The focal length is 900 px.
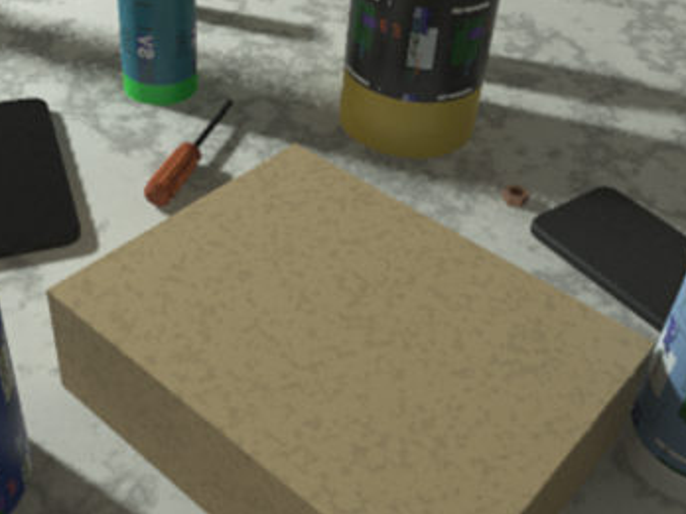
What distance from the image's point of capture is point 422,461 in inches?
12.26

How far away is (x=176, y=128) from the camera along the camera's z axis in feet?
1.815

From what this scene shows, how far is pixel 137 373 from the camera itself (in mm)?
338

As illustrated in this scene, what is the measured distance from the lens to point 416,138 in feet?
1.773

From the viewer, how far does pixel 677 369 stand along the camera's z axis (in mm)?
352

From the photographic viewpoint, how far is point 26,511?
1.152ft

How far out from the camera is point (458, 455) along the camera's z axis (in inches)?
12.38

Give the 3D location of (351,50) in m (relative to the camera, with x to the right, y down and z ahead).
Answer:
(0.005, -0.124, 0.530)

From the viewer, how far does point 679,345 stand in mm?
348

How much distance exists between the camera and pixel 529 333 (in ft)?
1.185
